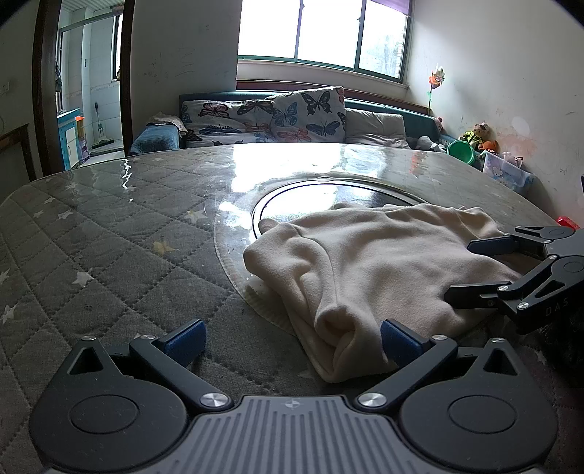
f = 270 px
<question>Estimate the distance between the camera and the point at 204,88. In m, please. Reply in plain English.</question>
<answer>The camera is separated from the point at 204,88 by 1.58 metres.</answer>
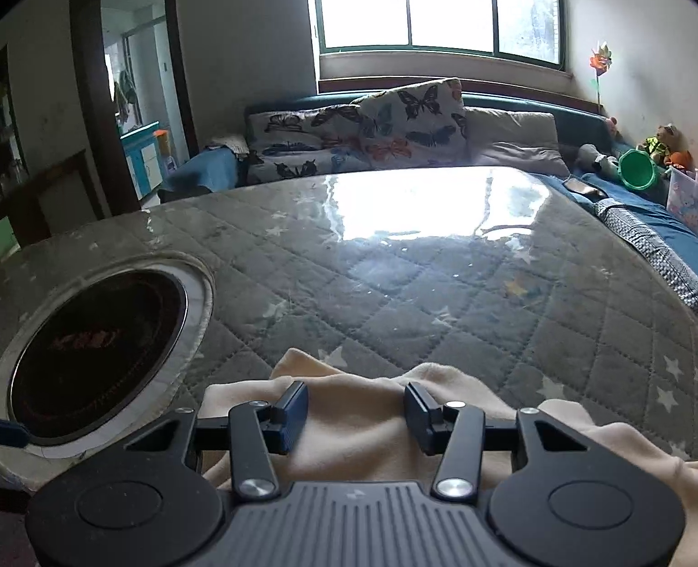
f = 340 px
<question>Estimate the distance between the camera and the point at 442,319. In m, please. Reply in plain English.</question>
<answer>The camera is separated from the point at 442,319 by 0.24 metres.</answer>
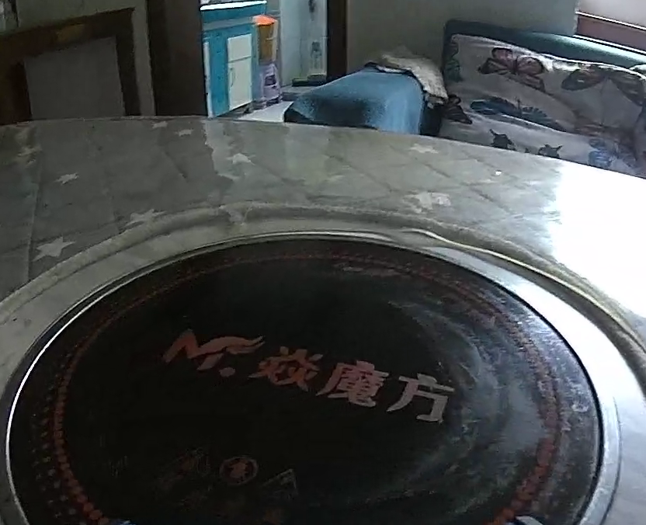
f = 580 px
<question>Estimate the distance between the camera and the point at 633,117. In m, please. Reply in plain English.</question>
<answer>The camera is separated from the point at 633,117 by 1.46 metres.</answer>
